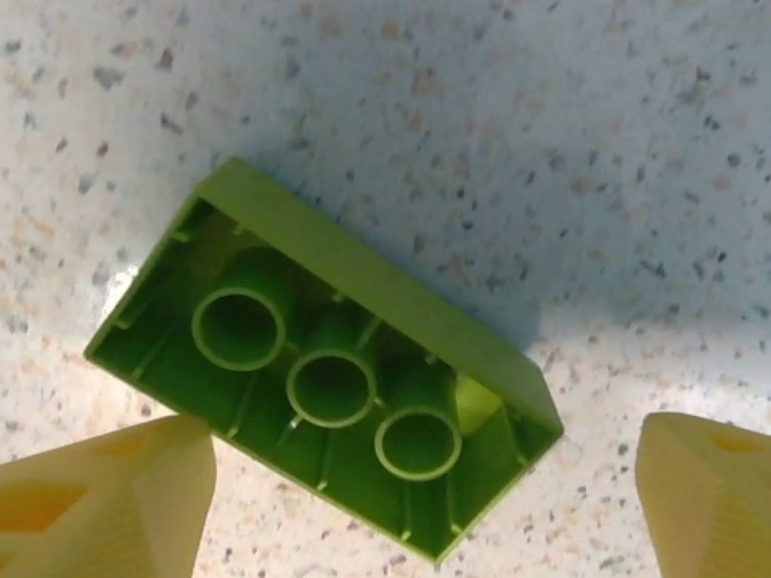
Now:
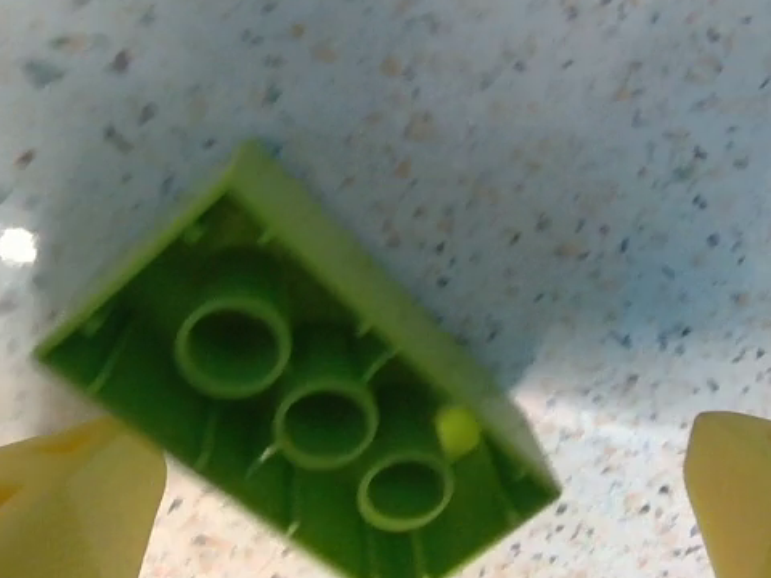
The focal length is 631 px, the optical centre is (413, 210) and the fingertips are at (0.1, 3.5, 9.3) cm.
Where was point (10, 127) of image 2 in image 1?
[88, 125]
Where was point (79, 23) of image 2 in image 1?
[131, 31]
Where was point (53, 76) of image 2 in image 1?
[116, 78]
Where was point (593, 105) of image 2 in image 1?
[584, 42]
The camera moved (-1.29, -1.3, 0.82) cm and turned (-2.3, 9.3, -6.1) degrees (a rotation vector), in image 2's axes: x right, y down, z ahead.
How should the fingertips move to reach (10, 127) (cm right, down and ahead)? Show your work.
Same point in image 1: (88, 125)
Lens distortion: small
Corrected for the turn = (88, 125) rotated by (2.3, -9.3, 6.1) degrees = (-44, 45)
Parallax in y = 45 − 127 = -82 px
Pixels from centre = 45 − 210 = -165 px
Depth = (focal length × move down − pixels from centre × move ahead) ÷ parallax = (631 × (-1.3) − (-165) × 0.82) ÷ (-82) = (-820.3 − (-135.3)) ÷ (-82) = -685 ÷ (-82) = 8.4 cm
Right of the camera = (x − centre x) × depth ÷ focal length = (10 − 413) × 8.4 ÷ 631 = -5.4 cm
Down from the camera = (y − centre y) × depth ÷ focal length = (127 − 210) × 8.4 ÷ 631 = -1.1 cm
From the fingertips = (right, down, depth) − fingertips = (-5.4, -1.1, 8.4) − (0.1, 3.5, 9.3) = (-5.5, -4.6, -0.9) cm
Between the fingers? no
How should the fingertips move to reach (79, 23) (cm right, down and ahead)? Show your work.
Same point in image 1: (131, 31)
Lens distortion: small
Corrected for the turn = (131, 31) rotated by (2.3, -9.3, 6.1) degrees = (18, -53)
Parallax in y = -53 − 23 = -76 px
Pixels from centre = -53 − 210 = -263 px
Depth = (focal length × move down − pixels from centre × move ahead) ÷ parallax = (631 × (-1.3) − (-263) × 0.82) ÷ (-76) = (-820.3 − (-215.66)) ÷ (-76) = -604.64 ÷ (-76) = 8.0 cm
Right of the camera = (x − centre x) × depth ÷ focal length = (79 − 413) × 8.0 ÷ 631 = -4.2 cm
Down from the camera = (y − centre y) × depth ÷ focal length = (23 − 210) × 8.0 ÷ 631 = -2.4 cm
From the fingertips = (right, down, depth) − fingertips = (-4.2, -2.4, 8.0) − (0.1, 3.5, 9.3) = (-4.3, -5.9, -1.3) cm
Between the fingers? no
